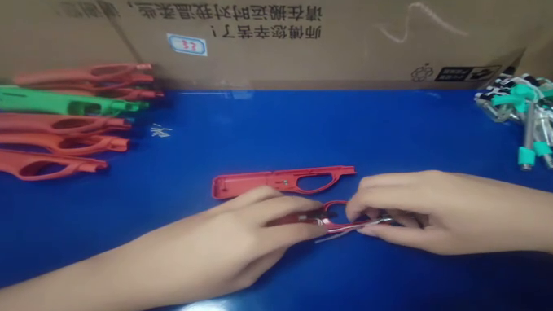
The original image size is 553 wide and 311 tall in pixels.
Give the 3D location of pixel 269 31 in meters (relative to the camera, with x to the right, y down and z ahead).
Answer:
(-0.005, -0.191, 0.340)

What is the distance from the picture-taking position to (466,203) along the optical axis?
14.8 cm

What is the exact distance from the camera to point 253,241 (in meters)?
0.163

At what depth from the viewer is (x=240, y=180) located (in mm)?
281

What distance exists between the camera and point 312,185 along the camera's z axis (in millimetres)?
270

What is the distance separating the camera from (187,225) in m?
0.173

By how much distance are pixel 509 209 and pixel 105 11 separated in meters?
0.452

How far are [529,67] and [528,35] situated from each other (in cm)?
6.6

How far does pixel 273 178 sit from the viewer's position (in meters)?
0.280

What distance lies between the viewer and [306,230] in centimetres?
18.8

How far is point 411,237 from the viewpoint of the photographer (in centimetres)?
17.5

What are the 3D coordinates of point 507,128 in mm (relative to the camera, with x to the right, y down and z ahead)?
(326, -51, 343)

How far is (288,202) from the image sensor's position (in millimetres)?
198

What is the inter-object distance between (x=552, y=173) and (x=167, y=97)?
52.0cm

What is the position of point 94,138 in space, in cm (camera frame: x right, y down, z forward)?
(-20.6, -2.3, 33.6)

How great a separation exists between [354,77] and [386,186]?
0.274 m
